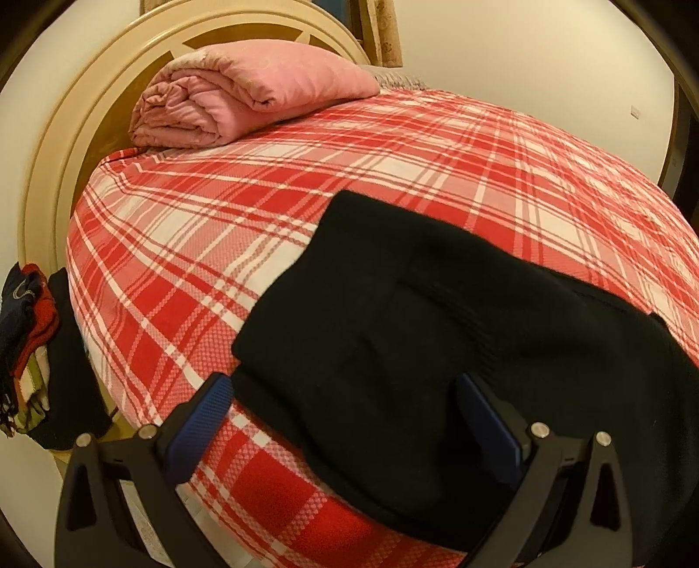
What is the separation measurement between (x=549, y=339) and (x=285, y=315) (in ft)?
0.382

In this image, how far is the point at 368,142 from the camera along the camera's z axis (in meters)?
0.282

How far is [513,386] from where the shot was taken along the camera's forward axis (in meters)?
0.089

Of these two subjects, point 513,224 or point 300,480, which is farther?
point 513,224

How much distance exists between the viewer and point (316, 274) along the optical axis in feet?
0.382

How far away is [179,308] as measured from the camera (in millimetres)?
147

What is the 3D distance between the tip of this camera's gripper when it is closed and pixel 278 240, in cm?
8.9

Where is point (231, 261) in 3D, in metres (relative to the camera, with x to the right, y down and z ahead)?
(-0.071, -0.024, 0.161)

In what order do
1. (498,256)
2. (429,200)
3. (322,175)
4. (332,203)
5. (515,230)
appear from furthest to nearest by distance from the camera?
(322,175) → (429,200) → (515,230) → (332,203) → (498,256)

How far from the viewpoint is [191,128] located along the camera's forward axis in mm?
322

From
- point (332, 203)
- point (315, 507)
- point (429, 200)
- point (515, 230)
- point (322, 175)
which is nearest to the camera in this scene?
point (315, 507)

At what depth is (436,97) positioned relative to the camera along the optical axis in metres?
0.675

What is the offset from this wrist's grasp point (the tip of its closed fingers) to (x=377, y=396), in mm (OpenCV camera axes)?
(13, 0, -39)

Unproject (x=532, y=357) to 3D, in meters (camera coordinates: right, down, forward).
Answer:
(0.082, 0.026, 0.092)

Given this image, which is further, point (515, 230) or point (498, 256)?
point (515, 230)

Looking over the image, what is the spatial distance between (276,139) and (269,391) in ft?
1.116

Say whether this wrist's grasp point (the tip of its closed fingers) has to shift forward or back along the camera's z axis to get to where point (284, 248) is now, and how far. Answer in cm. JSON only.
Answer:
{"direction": "forward", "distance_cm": 2.9}

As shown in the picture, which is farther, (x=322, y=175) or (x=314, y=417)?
(x=322, y=175)

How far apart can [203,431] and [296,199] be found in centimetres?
17.0

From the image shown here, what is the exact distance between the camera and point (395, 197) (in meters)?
0.187

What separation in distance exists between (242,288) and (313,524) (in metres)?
0.127

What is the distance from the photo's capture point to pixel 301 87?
328 millimetres

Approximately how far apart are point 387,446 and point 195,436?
0.067 m

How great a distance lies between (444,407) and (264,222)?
162 millimetres

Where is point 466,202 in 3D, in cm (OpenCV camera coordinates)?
(9.6, -7.5, 18.3)

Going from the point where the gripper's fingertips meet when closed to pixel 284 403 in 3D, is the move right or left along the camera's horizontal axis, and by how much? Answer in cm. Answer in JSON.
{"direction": "left", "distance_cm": 2.3}

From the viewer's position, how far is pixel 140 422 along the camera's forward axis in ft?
0.372
